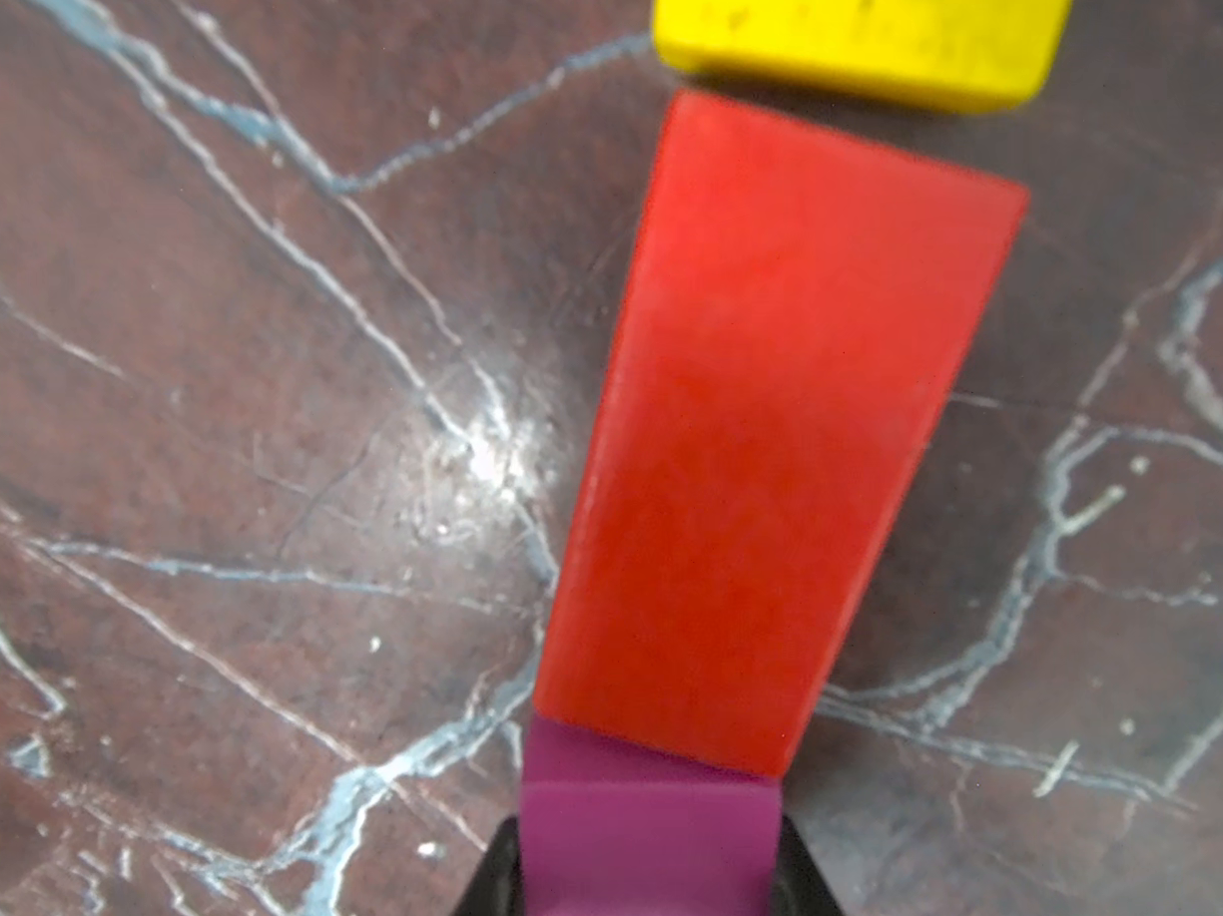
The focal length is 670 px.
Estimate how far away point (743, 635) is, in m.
0.07
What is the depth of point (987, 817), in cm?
9.3
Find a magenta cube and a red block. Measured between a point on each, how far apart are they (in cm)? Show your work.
Magenta cube: at (652, 830), depth ≈ 7.7 cm
Red block: at (839, 389), depth ≈ 5.8 cm
Offset in the image plane ≈ 4.8 cm
Depth offset = 7.7 - 5.8 = 1.9 cm
Total distance = sqrt(offset in the image plane^2 + depth offset^2) = sqrt(4.8^2 + 1.9^2) = 5.2 cm
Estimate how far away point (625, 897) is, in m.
0.08
